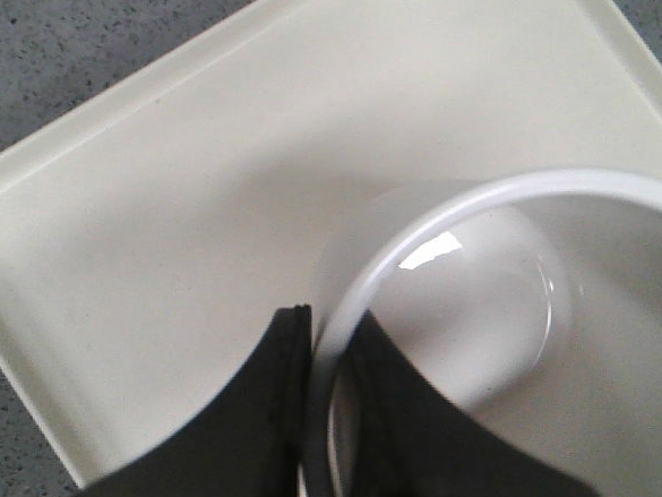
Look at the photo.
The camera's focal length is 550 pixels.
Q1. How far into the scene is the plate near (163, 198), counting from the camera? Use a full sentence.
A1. The z-distance from the camera to the plate near (163, 198) is 236mm.

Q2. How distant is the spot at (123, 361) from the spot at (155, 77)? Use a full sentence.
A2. Measured point to point, the spot at (155, 77) and the spot at (123, 361) are 120mm apart.

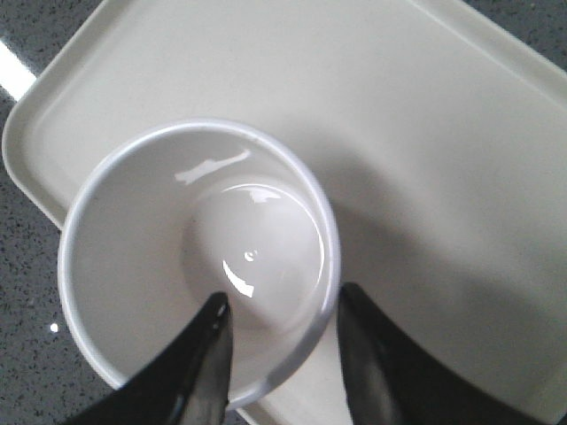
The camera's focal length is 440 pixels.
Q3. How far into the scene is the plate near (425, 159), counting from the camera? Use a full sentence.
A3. The z-distance from the camera to the plate near (425, 159) is 220mm.

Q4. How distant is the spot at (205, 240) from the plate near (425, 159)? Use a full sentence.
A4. Measured point to point, the plate near (425, 159) and the spot at (205, 240) are 120mm apart.

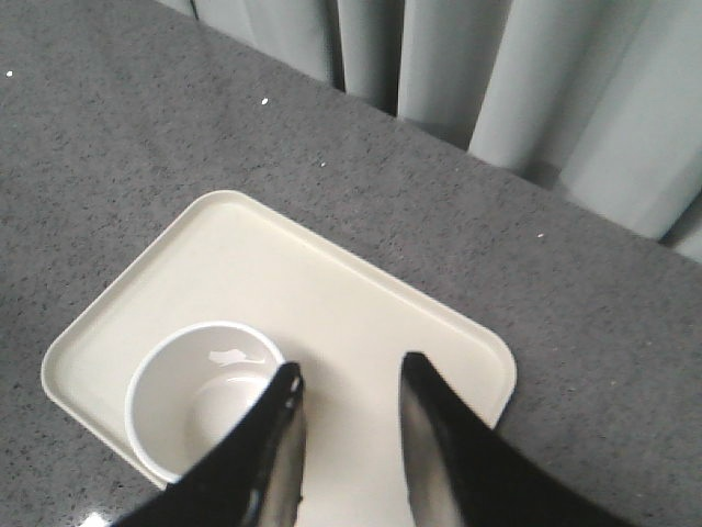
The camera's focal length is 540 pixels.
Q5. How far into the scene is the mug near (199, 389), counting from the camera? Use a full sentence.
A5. The z-distance from the camera to the mug near (199, 389) is 391mm.

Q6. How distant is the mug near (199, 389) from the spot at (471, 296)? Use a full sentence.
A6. Measured point to point, the spot at (471, 296) and the mug near (199, 389) are 222mm apart.

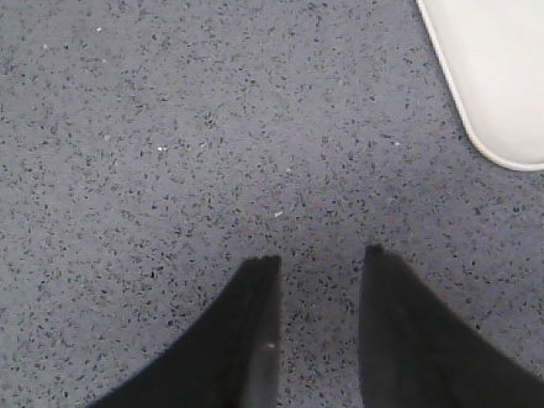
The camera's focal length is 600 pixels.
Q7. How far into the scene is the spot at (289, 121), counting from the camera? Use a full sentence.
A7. The z-distance from the camera to the spot at (289, 121) is 356mm.

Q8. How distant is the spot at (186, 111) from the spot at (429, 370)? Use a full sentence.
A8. Measured point to point, the spot at (429, 370) and the spot at (186, 111) are 308mm apart.

